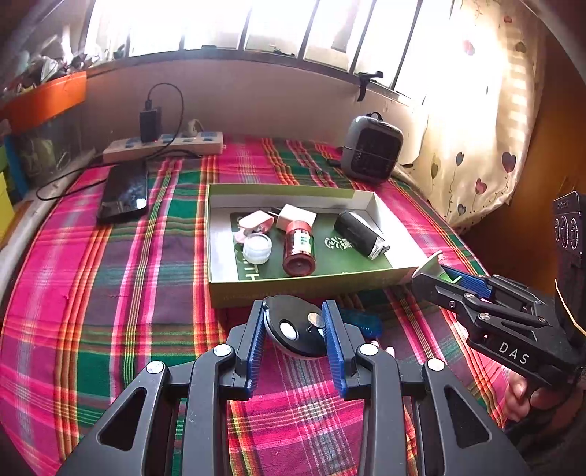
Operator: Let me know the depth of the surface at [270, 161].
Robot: 40.7 centimetres.
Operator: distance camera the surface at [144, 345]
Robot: 13.7 centimetres.
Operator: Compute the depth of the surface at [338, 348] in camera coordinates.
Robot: 7.8 centimetres.
